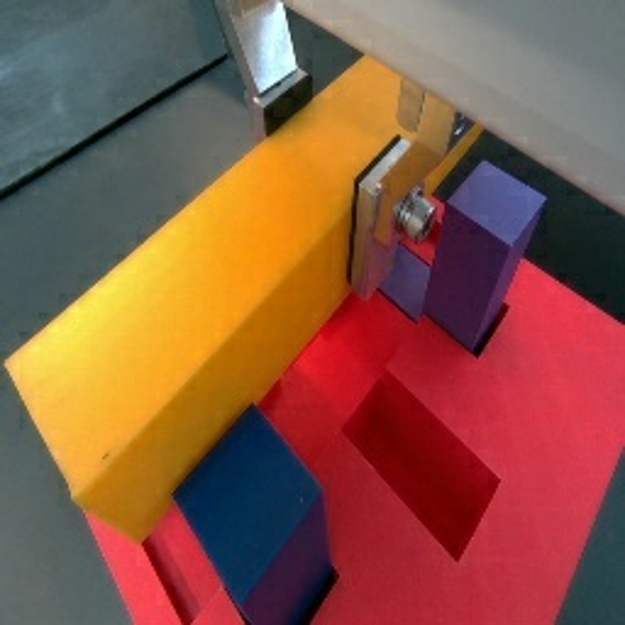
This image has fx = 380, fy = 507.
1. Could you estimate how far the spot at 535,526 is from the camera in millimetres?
150 millimeters
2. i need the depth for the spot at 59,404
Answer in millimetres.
87 millimeters
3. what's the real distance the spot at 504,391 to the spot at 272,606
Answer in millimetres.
128 millimeters
